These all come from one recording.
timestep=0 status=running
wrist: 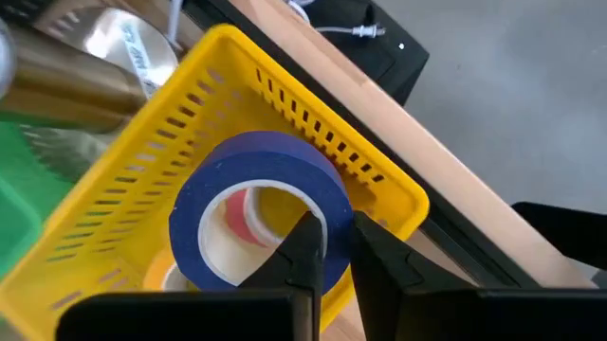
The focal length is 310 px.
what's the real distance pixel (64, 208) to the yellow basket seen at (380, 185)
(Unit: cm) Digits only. 12.8
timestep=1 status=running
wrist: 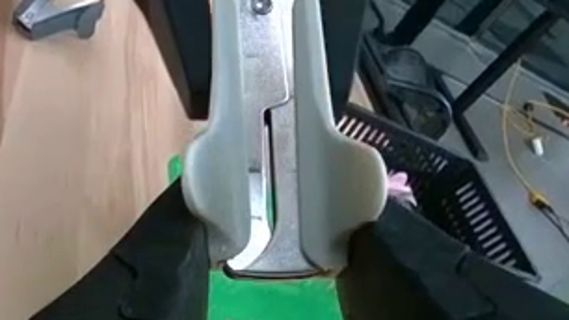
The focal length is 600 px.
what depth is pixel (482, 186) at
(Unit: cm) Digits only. 45.8
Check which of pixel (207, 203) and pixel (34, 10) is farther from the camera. pixel (34, 10)
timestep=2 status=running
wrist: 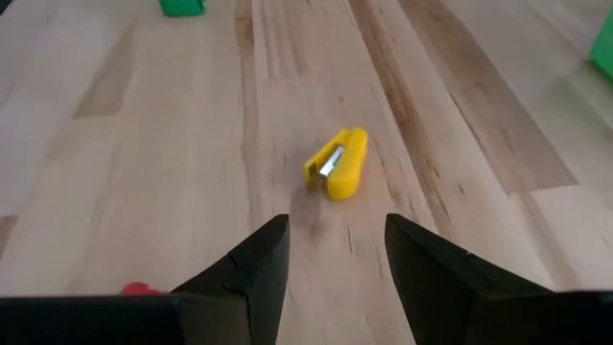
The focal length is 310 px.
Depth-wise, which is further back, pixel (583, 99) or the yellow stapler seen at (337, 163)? pixel (583, 99)
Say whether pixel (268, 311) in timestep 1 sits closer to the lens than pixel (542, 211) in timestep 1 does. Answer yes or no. yes
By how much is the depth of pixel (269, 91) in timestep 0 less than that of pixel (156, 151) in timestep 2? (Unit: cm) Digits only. 5.3
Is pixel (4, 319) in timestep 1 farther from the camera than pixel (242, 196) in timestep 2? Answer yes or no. yes
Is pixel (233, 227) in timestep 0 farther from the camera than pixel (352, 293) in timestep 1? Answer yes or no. yes
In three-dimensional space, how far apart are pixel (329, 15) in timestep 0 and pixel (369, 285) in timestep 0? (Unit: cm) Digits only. 44.9
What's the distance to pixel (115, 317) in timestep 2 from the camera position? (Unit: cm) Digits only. 3.5
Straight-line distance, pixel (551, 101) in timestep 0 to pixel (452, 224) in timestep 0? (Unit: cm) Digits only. 101.5
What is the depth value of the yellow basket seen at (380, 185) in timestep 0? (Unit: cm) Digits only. 12.6
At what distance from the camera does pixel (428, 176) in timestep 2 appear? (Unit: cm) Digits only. 17.8
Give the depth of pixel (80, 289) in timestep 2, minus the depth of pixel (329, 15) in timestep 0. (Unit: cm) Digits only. -30.0
